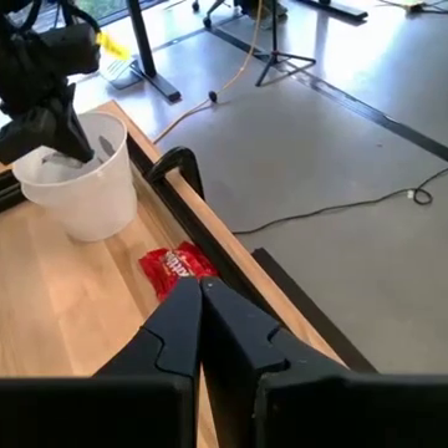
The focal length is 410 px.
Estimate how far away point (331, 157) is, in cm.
182.2
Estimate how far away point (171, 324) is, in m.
0.075
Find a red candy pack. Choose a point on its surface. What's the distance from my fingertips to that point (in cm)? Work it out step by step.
Where the fingertips would meet: pixel (203, 293), depth ≈ 10.9 cm
Red candy pack: pixel (166, 263), depth ≈ 46.4 cm
Ahead = object depth − fingertip depth = 46.4 − 10.9 = 35.5 cm
Right of the fingertips ≈ -0.9 cm
Down from the fingertips ≈ 2.6 cm
Distance = √(ahead² + right² + down²) = √(35.5² + (-0.9)² + 2.6²) = 35.6 cm
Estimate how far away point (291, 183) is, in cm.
176.1
